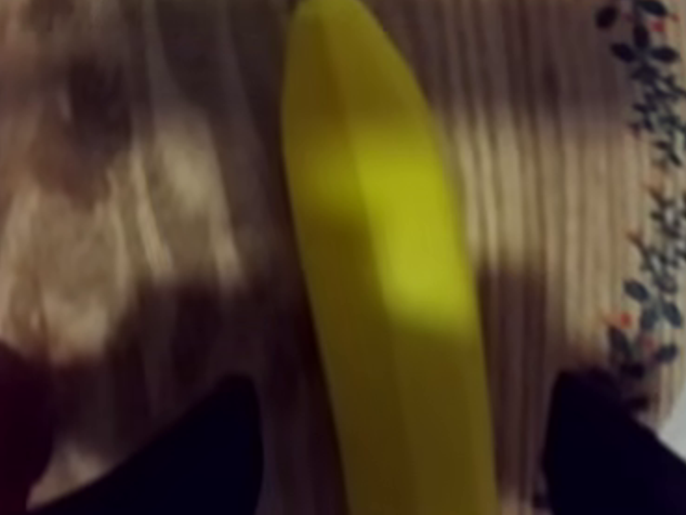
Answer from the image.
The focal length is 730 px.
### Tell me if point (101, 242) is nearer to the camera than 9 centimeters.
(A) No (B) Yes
(A)

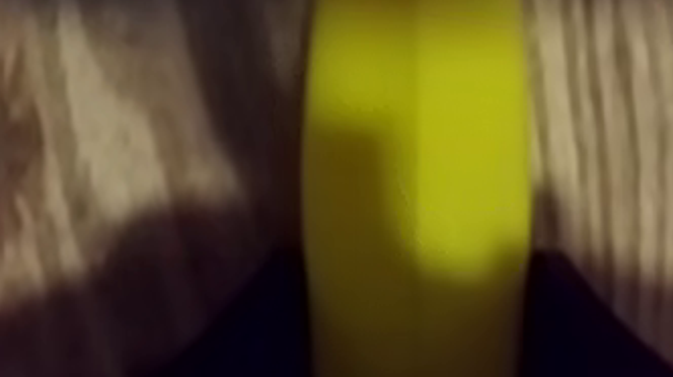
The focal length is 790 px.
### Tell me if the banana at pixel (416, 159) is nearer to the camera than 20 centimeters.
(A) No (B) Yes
(B)

